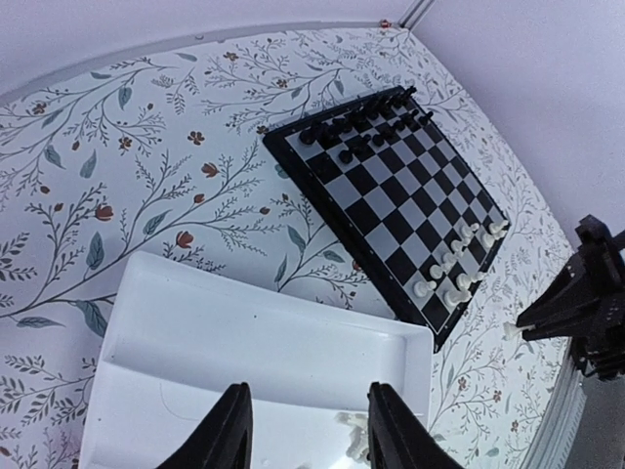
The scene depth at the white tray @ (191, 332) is 234 millimetres.
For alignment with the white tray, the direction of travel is left.
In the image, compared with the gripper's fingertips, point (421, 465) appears lower.
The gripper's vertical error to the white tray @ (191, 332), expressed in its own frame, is 84 millimetres down.
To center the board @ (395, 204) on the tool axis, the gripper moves 94 millimetres right and 43 millimetres down.
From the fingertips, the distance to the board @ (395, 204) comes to 294 millimetres.
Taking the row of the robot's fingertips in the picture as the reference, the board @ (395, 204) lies above it.
